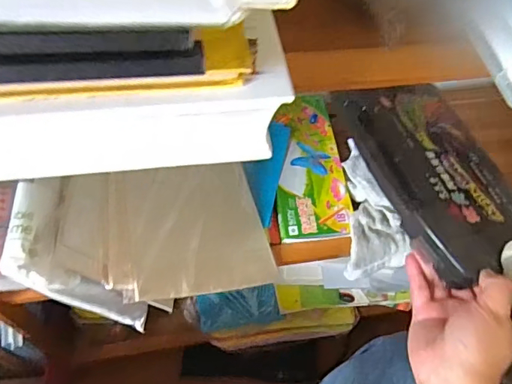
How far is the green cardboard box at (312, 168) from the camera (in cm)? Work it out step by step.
Edges: (300, 95), (318, 239)
Actual size ~ 18.6 cm
Apparent size = sqrt((318 - 300)**2 + (239 - 95)**2) = 145 px
Focal length ~ 480 px
Depth = focal length * actual size / apparent size = 480 * 18.6 / 145 = 61.6 cm
